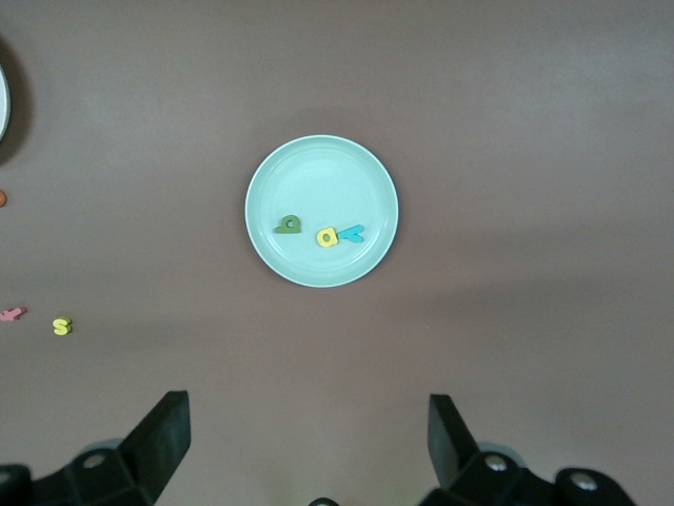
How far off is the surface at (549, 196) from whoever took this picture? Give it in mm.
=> About 551 mm.
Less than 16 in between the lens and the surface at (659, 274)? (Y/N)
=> N
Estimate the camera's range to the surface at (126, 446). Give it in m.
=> Looks like 0.114 m.
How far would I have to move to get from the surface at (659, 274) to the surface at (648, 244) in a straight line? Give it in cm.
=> Somewhere around 5.1 cm.
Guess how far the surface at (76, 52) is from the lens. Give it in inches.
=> About 19.9 in from the camera.
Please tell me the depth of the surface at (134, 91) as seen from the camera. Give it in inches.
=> 20.3 in or so.
